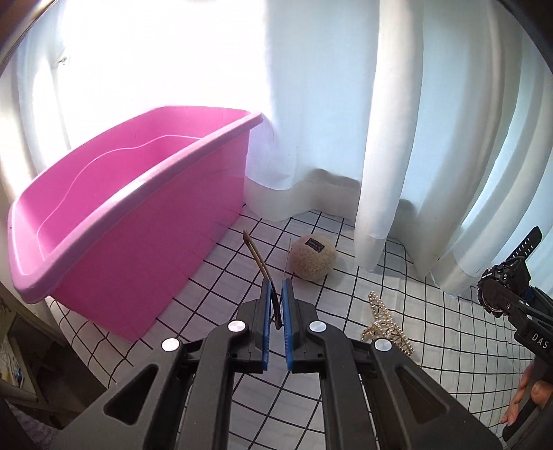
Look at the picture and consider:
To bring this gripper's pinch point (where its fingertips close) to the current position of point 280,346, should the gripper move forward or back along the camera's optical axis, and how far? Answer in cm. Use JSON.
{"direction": "forward", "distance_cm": 10.1}

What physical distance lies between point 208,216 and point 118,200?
6.14 inches

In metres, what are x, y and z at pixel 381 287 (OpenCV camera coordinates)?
(0.166, 0.089, 0.301)

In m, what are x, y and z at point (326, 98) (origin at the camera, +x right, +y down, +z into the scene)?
(0.074, -0.202, 0.274)

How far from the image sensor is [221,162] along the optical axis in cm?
23.7

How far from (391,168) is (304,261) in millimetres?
164

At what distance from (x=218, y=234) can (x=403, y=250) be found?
34.2 centimetres

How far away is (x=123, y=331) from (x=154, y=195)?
158 millimetres

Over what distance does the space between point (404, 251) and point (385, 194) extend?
0.187 m

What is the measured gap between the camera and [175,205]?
0.620ft

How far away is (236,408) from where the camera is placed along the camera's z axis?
0.564ft

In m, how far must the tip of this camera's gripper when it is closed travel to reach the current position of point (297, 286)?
0.173

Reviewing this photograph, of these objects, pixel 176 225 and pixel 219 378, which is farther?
pixel 176 225

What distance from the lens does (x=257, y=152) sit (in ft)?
1.025

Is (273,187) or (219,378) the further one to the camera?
(273,187)

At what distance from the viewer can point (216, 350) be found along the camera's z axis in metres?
0.063

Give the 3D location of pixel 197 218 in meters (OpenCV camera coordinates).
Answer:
(-0.097, -0.015, 0.242)

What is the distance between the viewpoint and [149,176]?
0.440ft

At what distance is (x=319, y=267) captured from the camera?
28.1 cm

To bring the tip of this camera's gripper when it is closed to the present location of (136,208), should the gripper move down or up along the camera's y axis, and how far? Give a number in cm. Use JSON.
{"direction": "up", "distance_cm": 5.2}

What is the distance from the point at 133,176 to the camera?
12.93 inches

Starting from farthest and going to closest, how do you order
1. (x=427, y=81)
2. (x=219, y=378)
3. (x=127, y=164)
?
(x=127, y=164)
(x=427, y=81)
(x=219, y=378)

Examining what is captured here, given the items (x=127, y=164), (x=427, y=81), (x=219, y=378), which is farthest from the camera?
(x=127, y=164)

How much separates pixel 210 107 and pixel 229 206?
0.171 metres

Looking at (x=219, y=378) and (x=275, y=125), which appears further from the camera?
(x=275, y=125)

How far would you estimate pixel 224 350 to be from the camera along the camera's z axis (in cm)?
6.3

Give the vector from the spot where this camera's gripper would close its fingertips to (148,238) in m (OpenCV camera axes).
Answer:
(-0.117, -0.028, 0.038)
